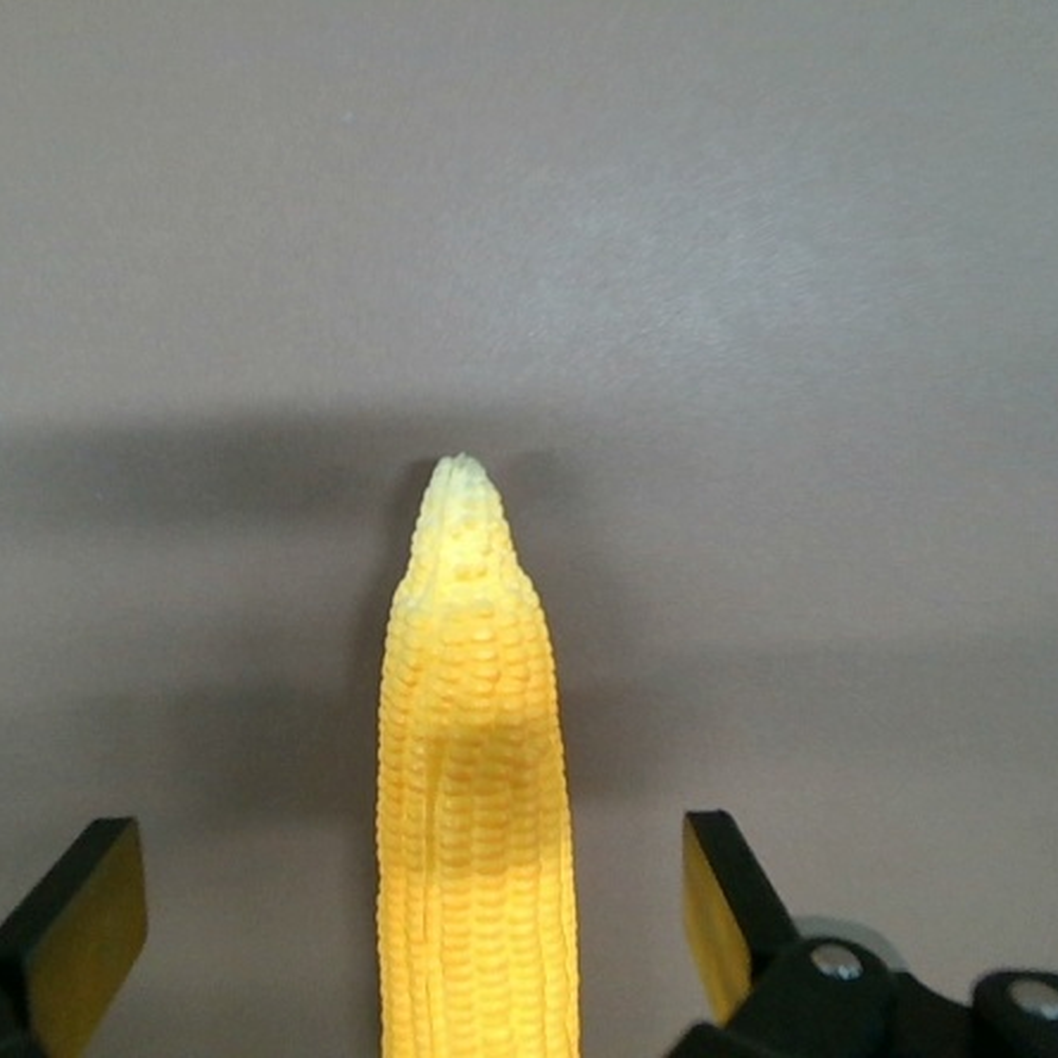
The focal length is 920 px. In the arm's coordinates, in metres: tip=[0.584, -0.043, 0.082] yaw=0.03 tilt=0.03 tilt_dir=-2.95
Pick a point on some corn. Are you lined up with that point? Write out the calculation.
Corn: pixel (474, 809)
Going straight down, the gripper lands at: (431, 740)
Offset right in the picture ~ 0.009 m
Offset up in the picture ~ -0.015 m
Picture right, in the arm's axes = (cos(yaw), sin(yaw)) = (cos(0.03), sin(0.03)) = (1.000, 0.030)
Picture up, in the arm's axes = (-sin(yaw), cos(yaw)) = (-0.030, 1.000)
Move = offset right * picture right + offset up * picture up = 0.009 * (1.000, 0.030) + (-0.015) * (-0.030, 1.000) = (0.009, -0.015) m
Target = tip + move = (0.584, -0.043) + (0.009, -0.015) = (0.593, -0.058) m
Distance to move = sqrt(0.009**2 + (-0.015)**2) = 0.017 m
Lined up (within 0.02 m)? 0.017 < 0.02, so yes
